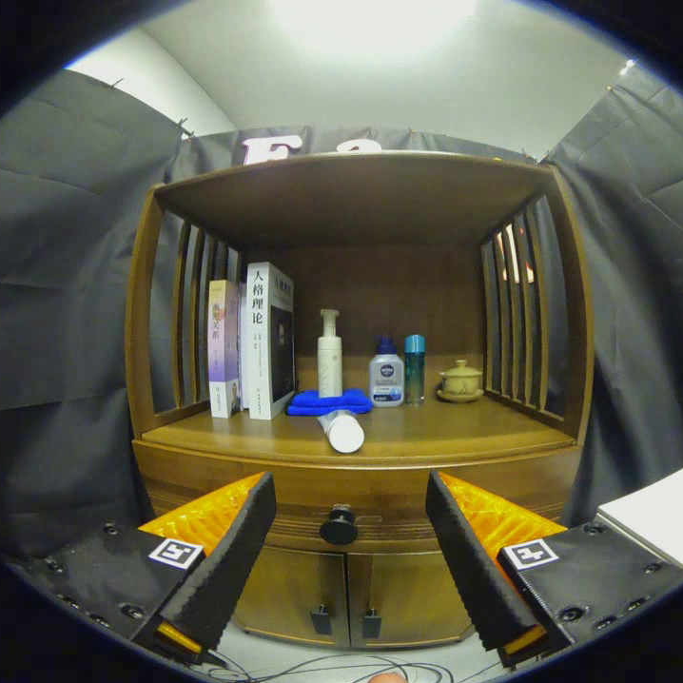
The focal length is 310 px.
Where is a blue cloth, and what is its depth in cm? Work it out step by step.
Position in the image: (310, 405)
Edges: (289, 404), (370, 400)
Size in pixels = sqrt((370 - 289)**2 + (404 - 400)**2) = 81 px
Actual size ~ 12.9 cm
Depth = focal length * actual size / size in pixels = 310 * 12.9 / 81 = 49.4 cm
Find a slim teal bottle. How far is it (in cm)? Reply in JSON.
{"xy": [416, 345], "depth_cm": 54.1}
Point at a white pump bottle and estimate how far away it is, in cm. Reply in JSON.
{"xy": [327, 343], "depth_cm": 54.2}
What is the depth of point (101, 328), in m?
0.683
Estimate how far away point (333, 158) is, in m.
0.314
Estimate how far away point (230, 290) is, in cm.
45.8
